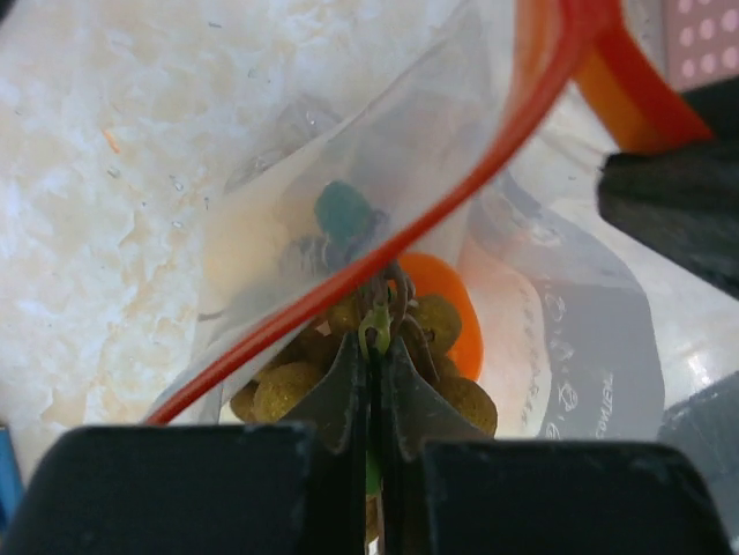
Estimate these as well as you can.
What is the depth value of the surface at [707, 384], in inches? Maybe 12.0 inches.
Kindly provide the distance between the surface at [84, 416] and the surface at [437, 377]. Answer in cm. 30.3 centimetres
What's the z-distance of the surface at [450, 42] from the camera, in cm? That's 24.6 centimetres.
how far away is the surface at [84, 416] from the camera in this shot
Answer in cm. Looks like 32.5 centimetres.
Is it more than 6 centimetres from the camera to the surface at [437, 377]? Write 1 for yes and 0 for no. 1
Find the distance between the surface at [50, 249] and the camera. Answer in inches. Around 11.3 inches.
